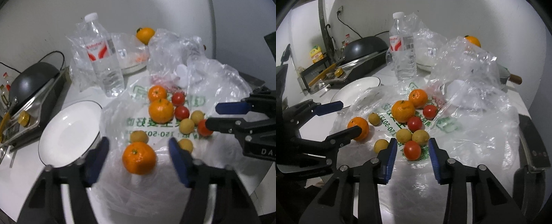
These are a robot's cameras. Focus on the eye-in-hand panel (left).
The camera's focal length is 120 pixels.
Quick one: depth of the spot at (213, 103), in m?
0.198 meters
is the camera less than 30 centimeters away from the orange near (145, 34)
nope
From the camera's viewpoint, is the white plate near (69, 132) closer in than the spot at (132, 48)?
yep
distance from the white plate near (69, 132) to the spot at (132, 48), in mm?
326 millimeters
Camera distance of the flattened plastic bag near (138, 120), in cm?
22.4 centimeters
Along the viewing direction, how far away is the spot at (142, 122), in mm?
220 millimeters
